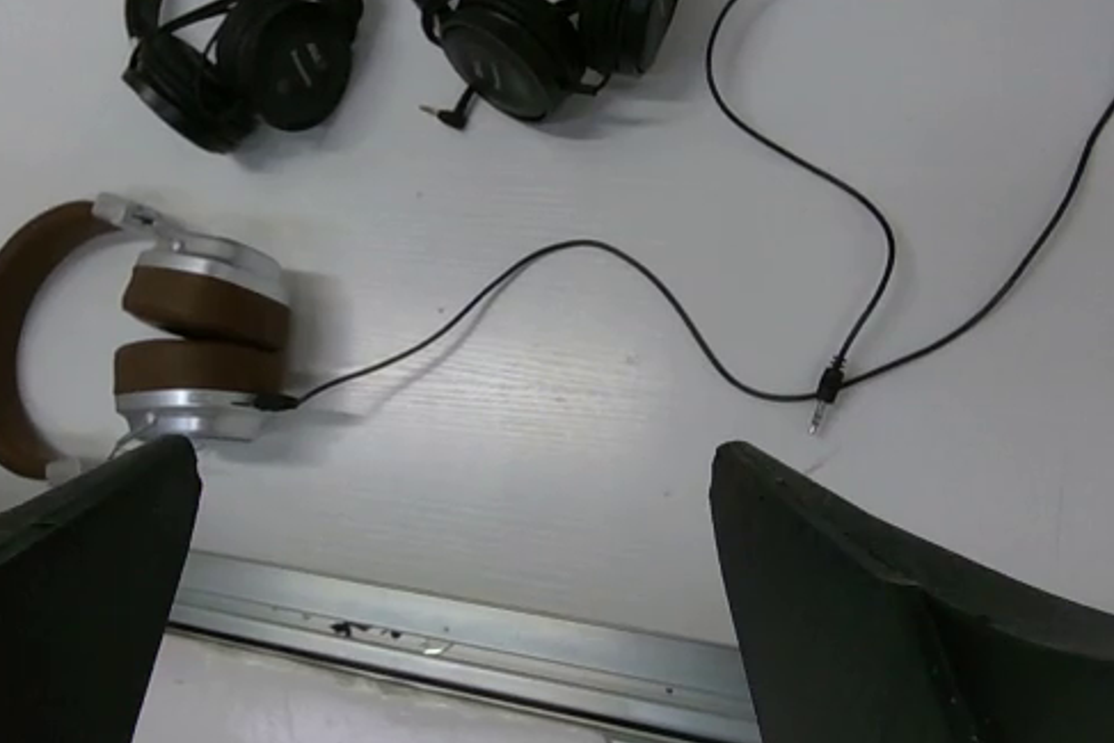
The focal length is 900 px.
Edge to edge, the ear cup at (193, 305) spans 3 cm.
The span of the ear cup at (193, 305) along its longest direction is 8 cm.
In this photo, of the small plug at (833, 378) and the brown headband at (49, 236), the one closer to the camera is the small plug.
